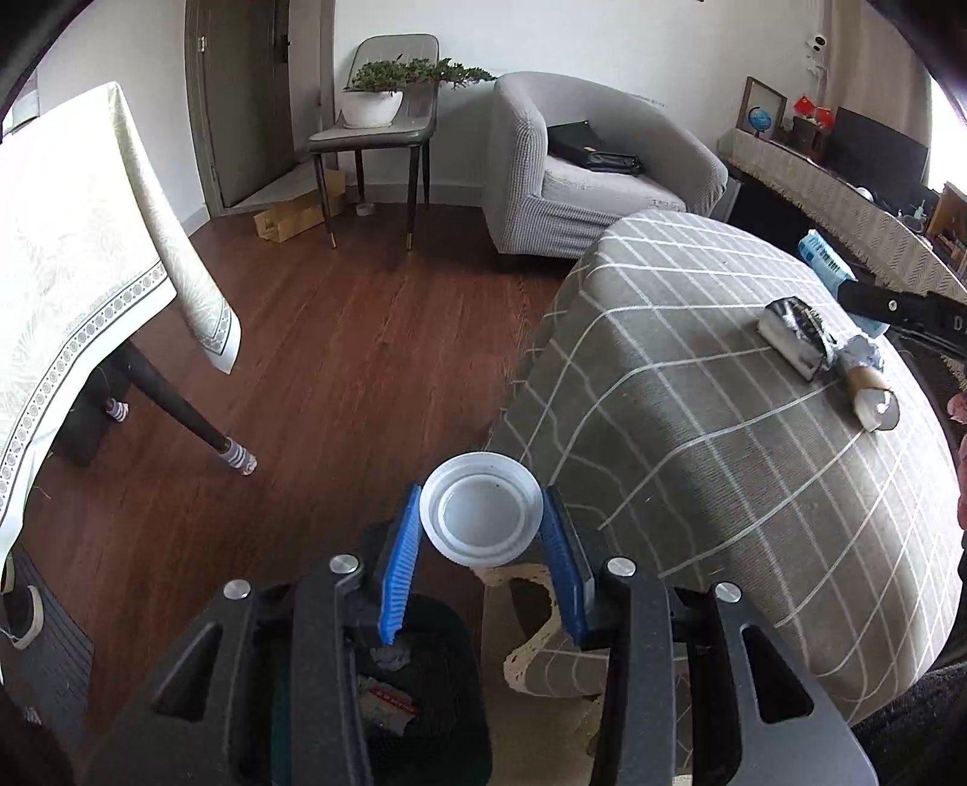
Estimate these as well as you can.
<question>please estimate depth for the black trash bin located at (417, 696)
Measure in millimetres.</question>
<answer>425</answer>
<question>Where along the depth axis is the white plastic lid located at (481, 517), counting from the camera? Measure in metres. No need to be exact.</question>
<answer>0.12</answer>
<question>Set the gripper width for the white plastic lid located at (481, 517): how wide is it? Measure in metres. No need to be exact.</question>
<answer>0.04</answer>
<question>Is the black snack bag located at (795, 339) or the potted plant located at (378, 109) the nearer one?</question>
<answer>black snack bag</answer>
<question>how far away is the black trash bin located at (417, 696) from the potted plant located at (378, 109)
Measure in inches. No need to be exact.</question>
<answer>61</answer>
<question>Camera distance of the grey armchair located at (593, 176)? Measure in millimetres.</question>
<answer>904</answer>
